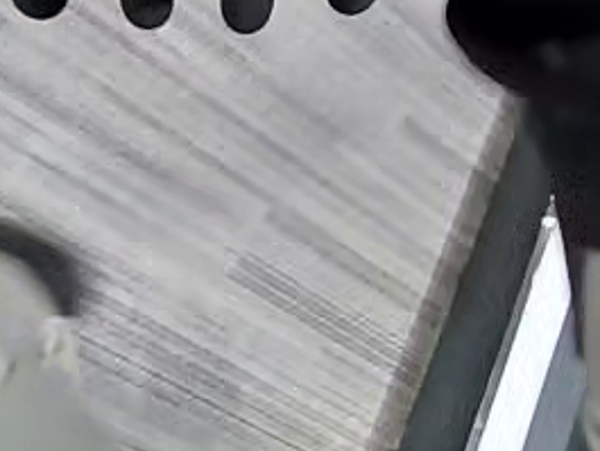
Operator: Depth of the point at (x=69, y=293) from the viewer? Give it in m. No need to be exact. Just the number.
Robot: 0.62
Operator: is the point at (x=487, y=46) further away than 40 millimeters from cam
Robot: Yes.
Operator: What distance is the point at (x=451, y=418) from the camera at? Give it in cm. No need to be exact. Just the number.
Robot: 71
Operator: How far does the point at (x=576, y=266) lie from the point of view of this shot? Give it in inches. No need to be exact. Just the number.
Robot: 3
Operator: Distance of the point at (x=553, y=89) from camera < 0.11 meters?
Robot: Yes.
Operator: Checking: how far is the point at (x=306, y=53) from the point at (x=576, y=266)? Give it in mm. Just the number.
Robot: 698
